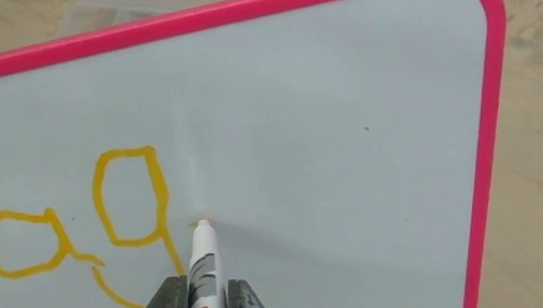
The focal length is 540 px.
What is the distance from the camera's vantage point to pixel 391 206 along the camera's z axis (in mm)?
203

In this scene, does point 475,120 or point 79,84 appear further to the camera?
point 475,120

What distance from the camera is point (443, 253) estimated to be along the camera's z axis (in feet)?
0.71

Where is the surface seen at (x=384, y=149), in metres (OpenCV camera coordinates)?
(0.039, -0.001, 0.194)

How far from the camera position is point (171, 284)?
0.426 ft

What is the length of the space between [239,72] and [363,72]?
40 mm

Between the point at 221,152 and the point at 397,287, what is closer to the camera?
the point at 221,152

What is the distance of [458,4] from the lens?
0.18m

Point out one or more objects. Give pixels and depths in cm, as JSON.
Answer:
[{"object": "white marker", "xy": [201, 307], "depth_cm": 12.4}]

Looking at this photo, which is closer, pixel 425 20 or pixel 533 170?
pixel 425 20

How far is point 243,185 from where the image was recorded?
0.625 ft

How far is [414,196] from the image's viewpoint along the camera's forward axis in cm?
20.3

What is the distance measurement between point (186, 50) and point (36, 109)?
50 millimetres

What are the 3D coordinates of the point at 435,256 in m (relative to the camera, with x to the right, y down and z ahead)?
(0.063, 0.040, 0.215)

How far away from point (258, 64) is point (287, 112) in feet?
0.06

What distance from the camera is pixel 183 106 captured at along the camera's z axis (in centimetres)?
17.5

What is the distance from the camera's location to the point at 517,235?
0.40 m

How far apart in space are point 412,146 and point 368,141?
0.64 inches
